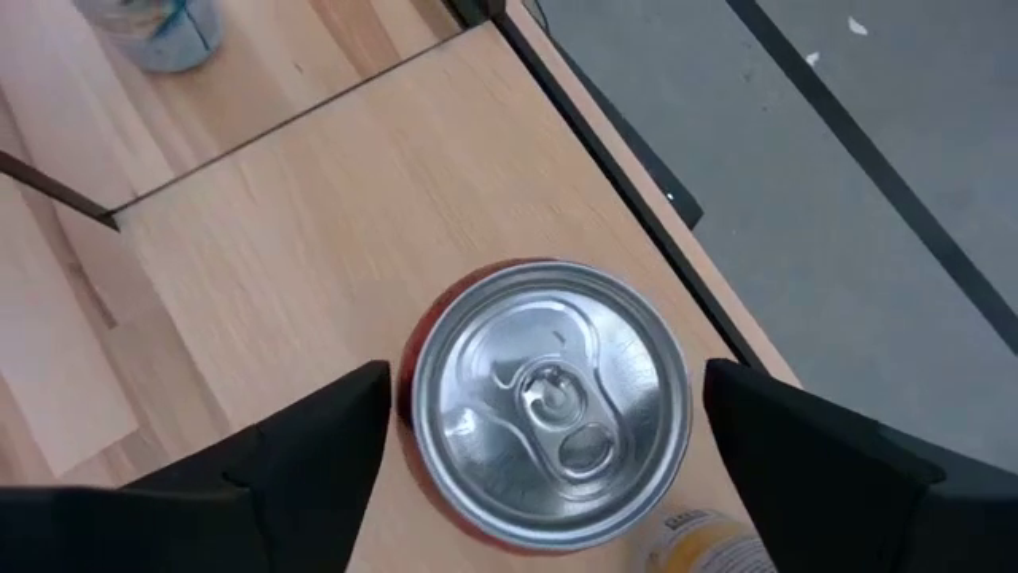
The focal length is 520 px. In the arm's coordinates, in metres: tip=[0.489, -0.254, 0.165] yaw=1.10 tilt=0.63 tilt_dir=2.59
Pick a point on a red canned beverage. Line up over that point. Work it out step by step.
Red canned beverage: pixel (549, 400)
Going straight down, the gripper lands at: (553, 375)
Gap right in the picture ≈ -0.003 m
Gap up in the picture ≈ -0.006 m
Picture right, in the arm's axes = (cos(yaw), sin(yaw)) = (cos(1.10), sin(1.10)) = (0.454, 0.891)
Picture up, in the arm's axes = (-sin(yaw), cos(yaw)) = (-0.891, 0.454)
Move = gap right × picture right + gap up × picture up = -0.003 × (0.454, 0.891) + (-0.006) × (-0.891, 0.454) = (0.004, -0.005) m
New position = tip + move = (0.489, -0.254) + (0.004, -0.005) = (0.493, -0.259) m
Distance to move = √(0.004² + (-0.005)²) = 0.006 m
Lined up already (within 0.02 m)? 0.006 < 0.02, so yes
